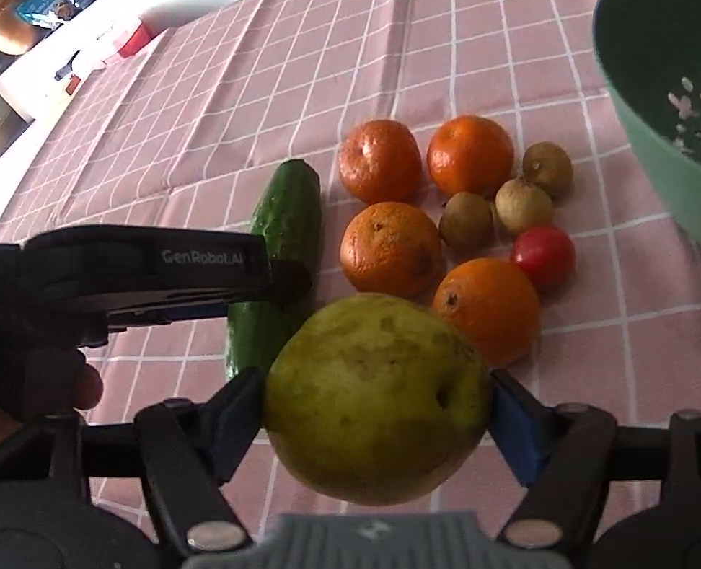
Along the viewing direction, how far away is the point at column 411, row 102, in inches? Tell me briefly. The point at column 411, row 102 sits 12.7 inches from the camera.
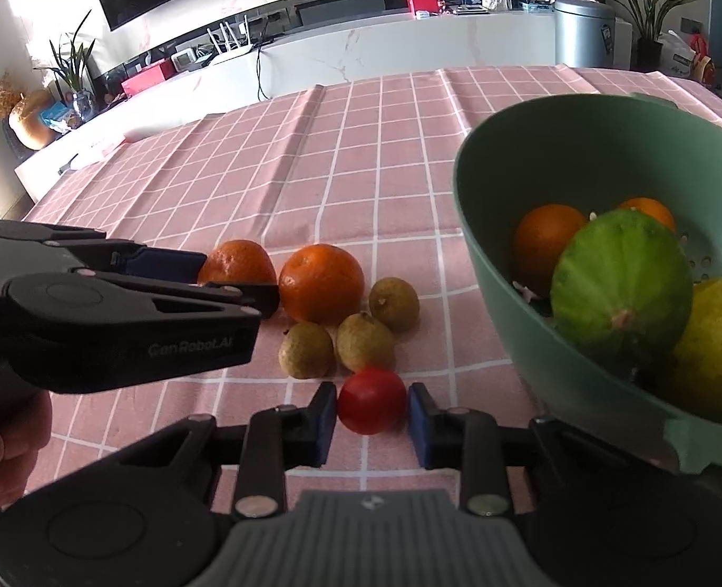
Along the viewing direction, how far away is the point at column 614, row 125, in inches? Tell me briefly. The point at column 614, row 125 sits 6.8 inches from the camera.
